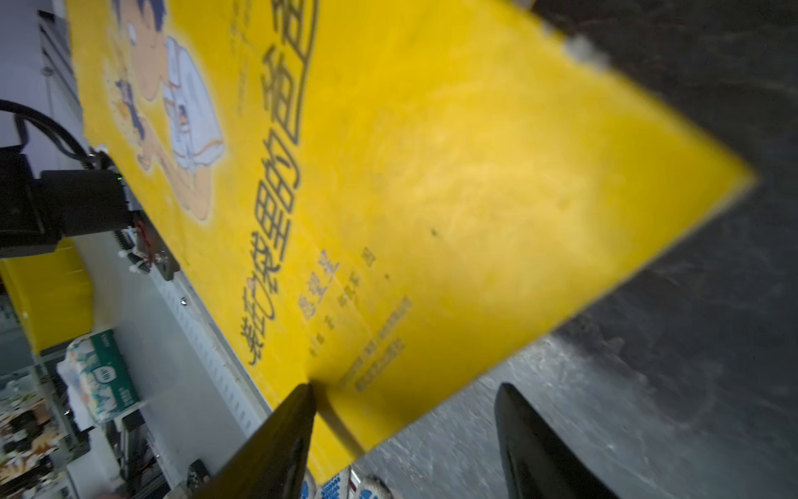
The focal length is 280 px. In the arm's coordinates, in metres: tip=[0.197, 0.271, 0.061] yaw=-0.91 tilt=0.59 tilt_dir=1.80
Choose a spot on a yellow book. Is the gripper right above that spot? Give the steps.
Yellow book: at (400, 179)
Spot straight below the gripper: (399, 400)
Offset right in the picture ≈ 0.012 m
Offset up in the picture ≈ 0.069 m
Picture right, in the arm's axes = (cos(yaw), sin(yaw)) = (cos(-0.91), sin(-0.91)) = (0.614, -0.790)
Picture up, in the arm's axes = (-sin(yaw), cos(yaw)) = (0.790, 0.614)
Move = offset right × picture right + offset up × picture up = 0.012 × (0.614, -0.790) + 0.069 × (0.790, 0.614) = (0.062, 0.033) m
Target = tip + move = (0.197, 0.271) + (0.062, 0.033) = (0.259, 0.304) m
Length of the move = √(0.062² + 0.033²) = 0.070 m
Lined up (within 0.02 m)? 0.070 ≥ 0.02, so no
